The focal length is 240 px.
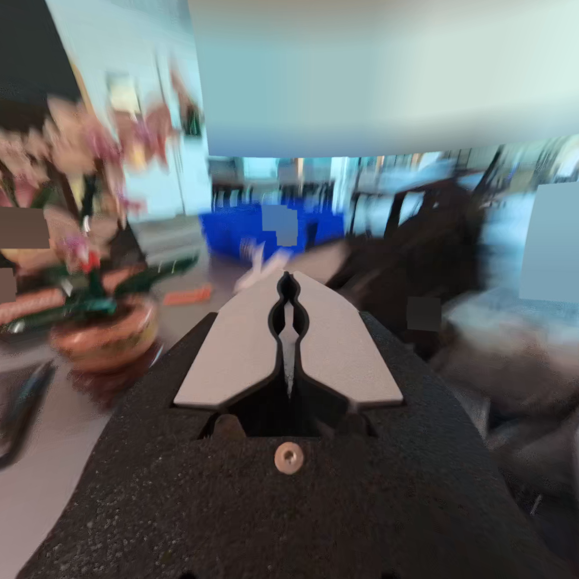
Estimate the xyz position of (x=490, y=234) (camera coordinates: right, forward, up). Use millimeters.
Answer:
(1809, 2183, 497)

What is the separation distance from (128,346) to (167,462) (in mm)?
201

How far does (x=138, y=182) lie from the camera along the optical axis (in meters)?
4.29

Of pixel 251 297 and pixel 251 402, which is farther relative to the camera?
pixel 251 297

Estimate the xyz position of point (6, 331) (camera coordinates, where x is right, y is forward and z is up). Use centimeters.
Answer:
(-37.1, 31.8, -5.5)

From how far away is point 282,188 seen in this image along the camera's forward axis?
317.6 centimetres

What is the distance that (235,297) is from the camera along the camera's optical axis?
104 mm

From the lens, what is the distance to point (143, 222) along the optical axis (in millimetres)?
4120

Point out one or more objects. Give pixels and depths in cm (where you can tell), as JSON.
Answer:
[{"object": "terracotta-coloured pot", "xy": [106, 338], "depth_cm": 20.1}, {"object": "dark blurred mass", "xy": [423, 266], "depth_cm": 16.2}, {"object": "blue bin", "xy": [238, 228], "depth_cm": 51.3}, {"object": "grey tabletop", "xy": [175, 332]}]

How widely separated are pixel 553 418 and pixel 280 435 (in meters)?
0.23

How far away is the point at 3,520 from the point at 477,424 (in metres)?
0.35

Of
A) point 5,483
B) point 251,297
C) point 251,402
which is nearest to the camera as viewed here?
point 251,402

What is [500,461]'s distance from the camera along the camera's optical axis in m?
0.21

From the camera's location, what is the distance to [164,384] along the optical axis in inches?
2.71

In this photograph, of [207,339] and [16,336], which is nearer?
[207,339]

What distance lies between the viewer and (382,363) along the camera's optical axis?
0.07 meters

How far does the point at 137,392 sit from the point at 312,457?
0.05 meters

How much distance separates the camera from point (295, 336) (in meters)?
0.32
